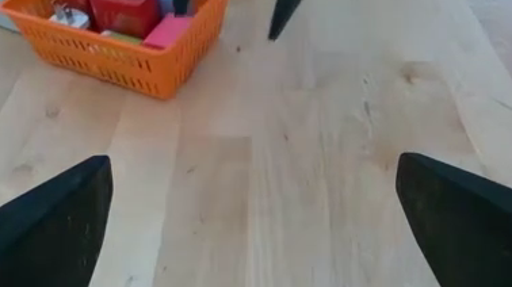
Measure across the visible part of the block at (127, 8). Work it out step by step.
Actual span ≈ 5.3 cm
Endpoints: (89, 1), (158, 15)
Span in pixels = √((158 - 89)² + (15 - 1)²) = 70 px
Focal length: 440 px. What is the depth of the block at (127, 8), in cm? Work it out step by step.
Depth = focal length × actual span / span in pixels = 440 × 5.3 / 70 = 33.3 cm
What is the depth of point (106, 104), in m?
0.32
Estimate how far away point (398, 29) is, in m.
0.36
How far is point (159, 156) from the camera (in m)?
0.28
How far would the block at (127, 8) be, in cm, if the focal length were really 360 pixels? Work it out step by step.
Depth = focal length × actual span / span in pixels = 360 × 5.3 / 70 = 27.3 cm
